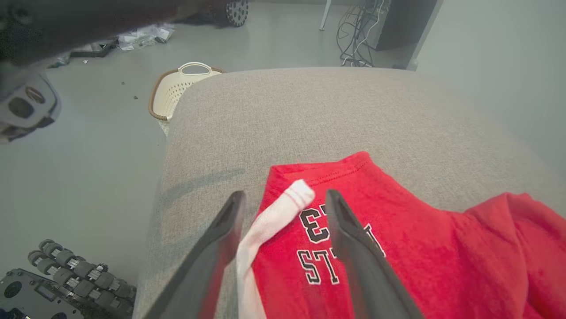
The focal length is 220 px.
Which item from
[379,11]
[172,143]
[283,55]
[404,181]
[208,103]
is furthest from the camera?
[283,55]

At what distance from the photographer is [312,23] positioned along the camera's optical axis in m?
1.785

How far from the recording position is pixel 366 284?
0.215 feet

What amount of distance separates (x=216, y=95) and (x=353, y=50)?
144.8 centimetres

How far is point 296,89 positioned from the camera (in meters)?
0.336

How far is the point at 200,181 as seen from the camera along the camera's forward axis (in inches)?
8.71

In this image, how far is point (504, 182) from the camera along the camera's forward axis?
0.220 metres

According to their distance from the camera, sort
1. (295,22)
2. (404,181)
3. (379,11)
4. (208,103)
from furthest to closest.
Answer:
(295,22) > (379,11) > (208,103) > (404,181)

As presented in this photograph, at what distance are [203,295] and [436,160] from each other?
261 millimetres

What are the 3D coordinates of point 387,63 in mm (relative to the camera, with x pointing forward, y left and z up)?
(1442, -703, 761)

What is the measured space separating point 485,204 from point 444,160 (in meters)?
0.096

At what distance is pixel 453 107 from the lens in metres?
0.320

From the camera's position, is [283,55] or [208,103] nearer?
[208,103]

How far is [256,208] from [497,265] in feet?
0.559

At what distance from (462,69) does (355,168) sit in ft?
2.313

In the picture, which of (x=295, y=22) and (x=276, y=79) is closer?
(x=276, y=79)

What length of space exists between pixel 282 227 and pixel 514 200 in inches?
6.66

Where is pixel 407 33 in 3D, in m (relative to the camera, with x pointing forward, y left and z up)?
(1.571, -0.923, 1.061)

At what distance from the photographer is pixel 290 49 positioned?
1.540 m

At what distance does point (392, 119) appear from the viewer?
0.926 feet

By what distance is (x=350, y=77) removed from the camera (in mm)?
374

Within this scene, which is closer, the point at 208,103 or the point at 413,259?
the point at 413,259

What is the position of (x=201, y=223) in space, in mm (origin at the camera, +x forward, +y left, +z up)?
(191, 71, -41)
